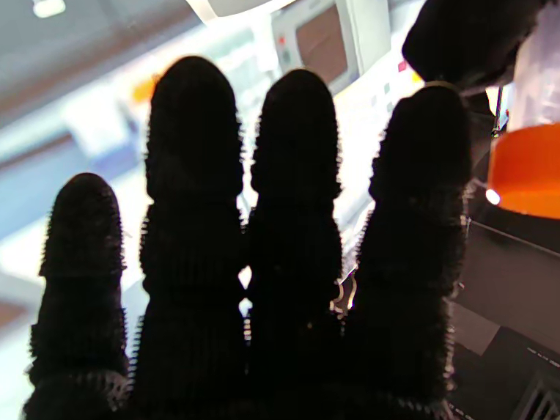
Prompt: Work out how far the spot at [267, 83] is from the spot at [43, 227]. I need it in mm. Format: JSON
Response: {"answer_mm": 475}

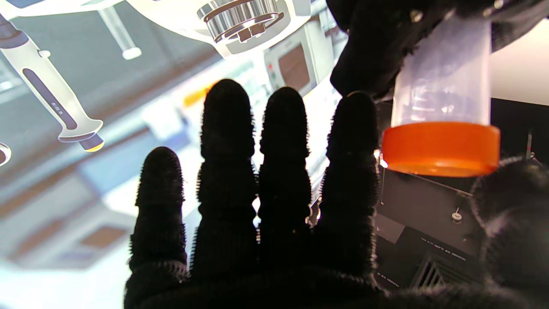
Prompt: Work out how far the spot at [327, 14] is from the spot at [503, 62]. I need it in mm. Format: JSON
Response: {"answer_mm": 3116}

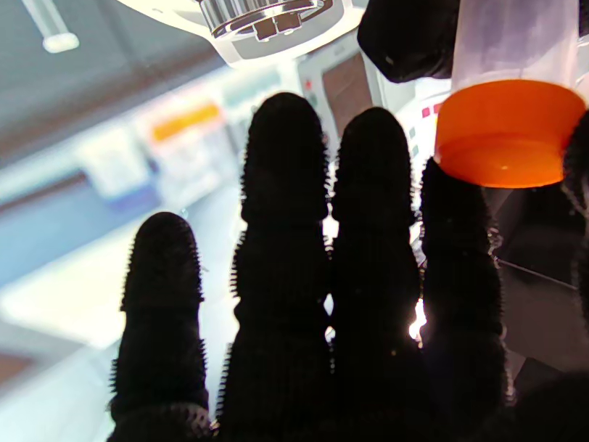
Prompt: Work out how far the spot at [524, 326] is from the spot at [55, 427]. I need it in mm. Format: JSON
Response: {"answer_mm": 2938}

